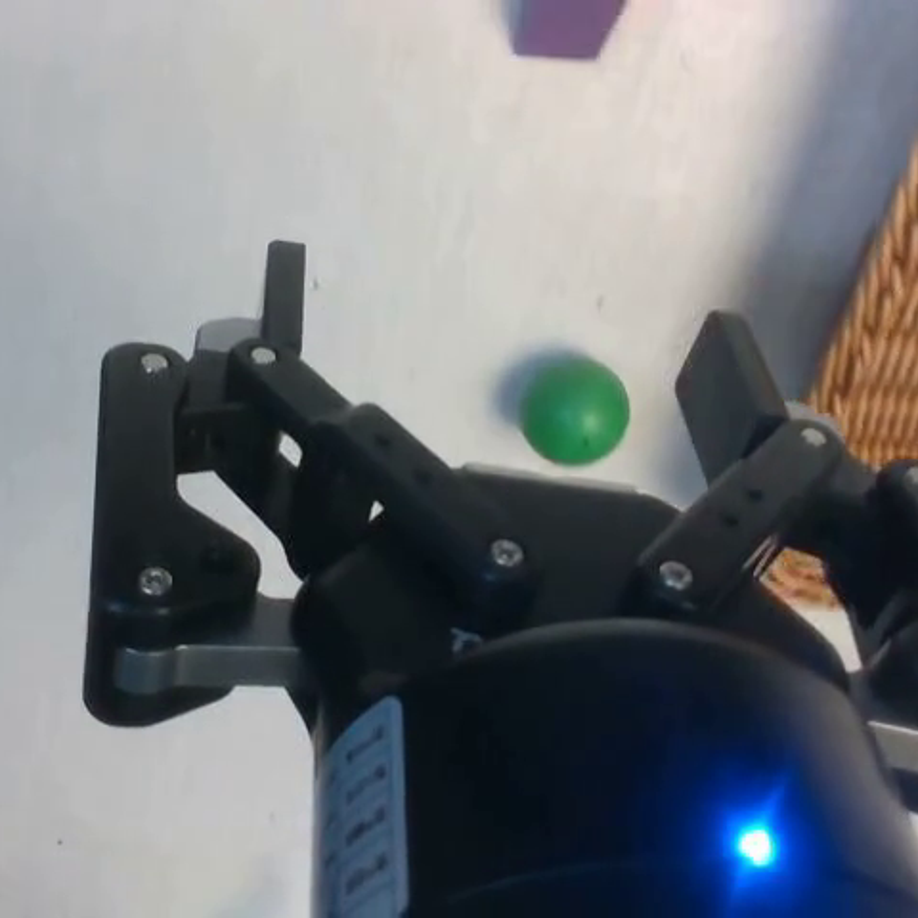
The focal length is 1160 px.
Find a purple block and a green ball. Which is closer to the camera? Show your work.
Purple block: pixel (536, 37), depth: about 39.1 cm
Green ball: pixel (574, 406), depth: about 45.5 cm
Compare the depths: 39.1 < 45.5
Answer: purple block
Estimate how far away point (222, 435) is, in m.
0.18
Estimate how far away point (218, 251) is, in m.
0.46
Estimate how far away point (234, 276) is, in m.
0.46
